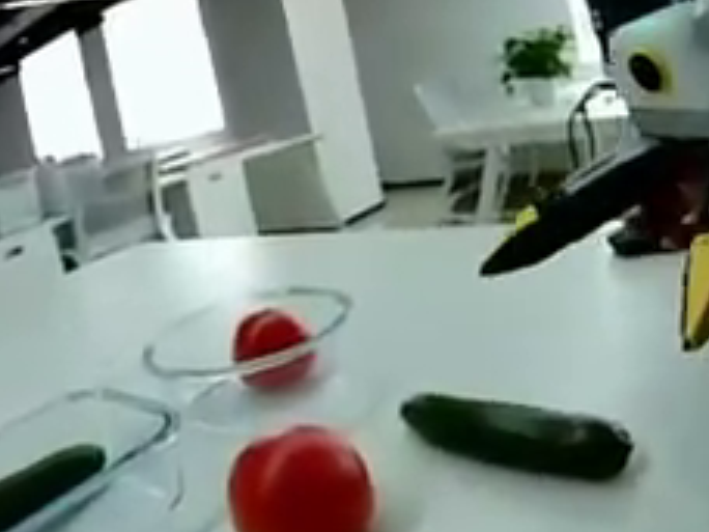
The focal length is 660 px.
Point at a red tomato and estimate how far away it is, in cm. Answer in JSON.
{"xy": [303, 502], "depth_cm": 30.3}
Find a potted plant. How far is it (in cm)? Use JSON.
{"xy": [533, 54], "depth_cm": 269.7}
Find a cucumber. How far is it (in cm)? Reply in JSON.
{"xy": [533, 440], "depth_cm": 35.4}
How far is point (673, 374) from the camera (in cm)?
42.3
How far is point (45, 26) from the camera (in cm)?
569.2
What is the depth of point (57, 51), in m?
5.744
